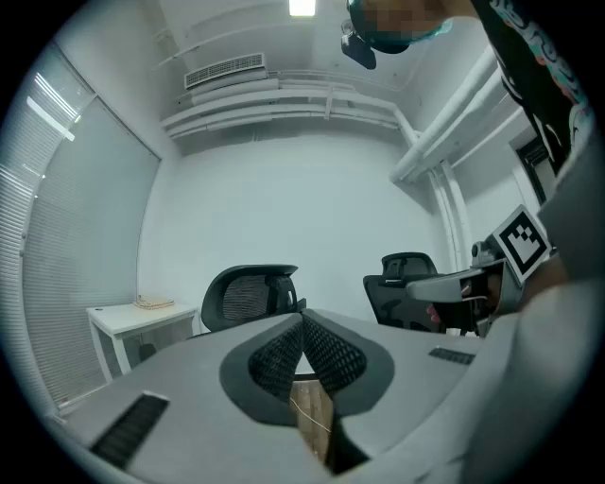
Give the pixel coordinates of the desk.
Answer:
(143, 317)

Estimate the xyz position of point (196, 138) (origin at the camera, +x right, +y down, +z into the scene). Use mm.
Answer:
(-1566, -1534, 1553)

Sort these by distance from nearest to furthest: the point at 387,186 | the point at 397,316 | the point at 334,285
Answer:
the point at 397,316
the point at 334,285
the point at 387,186

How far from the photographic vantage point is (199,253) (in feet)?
4.04

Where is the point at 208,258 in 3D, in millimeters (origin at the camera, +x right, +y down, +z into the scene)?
(-894, 165, 1223)

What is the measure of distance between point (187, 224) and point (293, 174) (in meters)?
1.26

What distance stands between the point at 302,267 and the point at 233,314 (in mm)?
921

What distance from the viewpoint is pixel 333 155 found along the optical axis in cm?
143.7

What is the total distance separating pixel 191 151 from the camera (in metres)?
1.50

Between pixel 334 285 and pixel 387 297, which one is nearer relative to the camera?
pixel 387 297

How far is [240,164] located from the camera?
56.14 inches

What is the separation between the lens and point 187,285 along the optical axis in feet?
3.83

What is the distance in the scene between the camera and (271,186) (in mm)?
1360

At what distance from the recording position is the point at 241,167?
1.42 meters

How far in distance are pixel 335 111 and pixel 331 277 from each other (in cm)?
173.6

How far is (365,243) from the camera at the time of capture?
1.25 m

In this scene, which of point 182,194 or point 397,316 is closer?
point 397,316

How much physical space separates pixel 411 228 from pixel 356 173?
2.699ft
